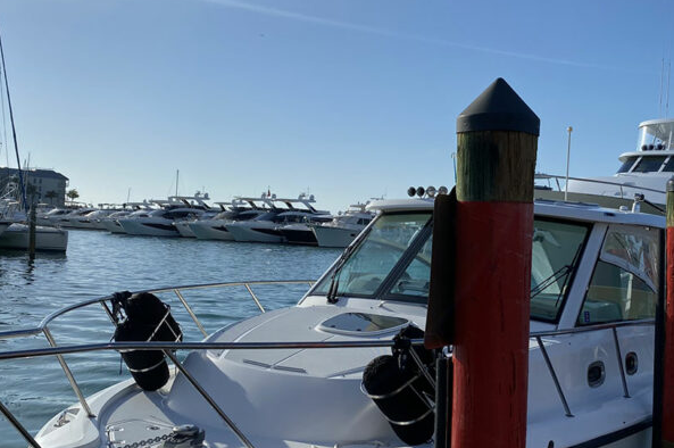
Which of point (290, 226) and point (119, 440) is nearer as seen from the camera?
point (119, 440)

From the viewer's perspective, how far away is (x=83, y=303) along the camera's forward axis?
16.4ft

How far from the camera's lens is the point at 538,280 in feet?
16.7

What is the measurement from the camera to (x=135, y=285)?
22.8 metres

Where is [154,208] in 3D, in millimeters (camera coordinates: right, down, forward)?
(-16237, -1341, 71761)

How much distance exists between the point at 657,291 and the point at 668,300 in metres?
0.39

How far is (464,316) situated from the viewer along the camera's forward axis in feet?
9.07

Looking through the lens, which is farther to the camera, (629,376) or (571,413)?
(629,376)

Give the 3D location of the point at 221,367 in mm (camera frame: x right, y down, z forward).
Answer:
(-643, 803, 4431)

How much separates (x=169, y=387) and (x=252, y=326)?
678 mm

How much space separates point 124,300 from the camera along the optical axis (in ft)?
15.7

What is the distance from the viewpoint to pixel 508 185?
107 inches

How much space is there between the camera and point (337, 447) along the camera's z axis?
3.80 metres

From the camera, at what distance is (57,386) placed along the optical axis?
9.45 metres

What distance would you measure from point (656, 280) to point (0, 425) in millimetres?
6355

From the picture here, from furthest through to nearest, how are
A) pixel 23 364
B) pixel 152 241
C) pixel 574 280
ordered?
pixel 152 241 > pixel 23 364 > pixel 574 280

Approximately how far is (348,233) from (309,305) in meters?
45.0

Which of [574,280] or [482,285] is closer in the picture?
[482,285]

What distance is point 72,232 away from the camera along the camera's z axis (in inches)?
2645

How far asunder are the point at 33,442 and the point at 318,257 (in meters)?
41.6

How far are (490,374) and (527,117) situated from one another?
36.1 inches

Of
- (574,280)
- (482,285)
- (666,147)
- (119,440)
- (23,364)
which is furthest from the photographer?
(666,147)

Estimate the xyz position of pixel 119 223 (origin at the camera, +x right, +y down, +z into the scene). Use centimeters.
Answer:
(-1718, -2, 6415)
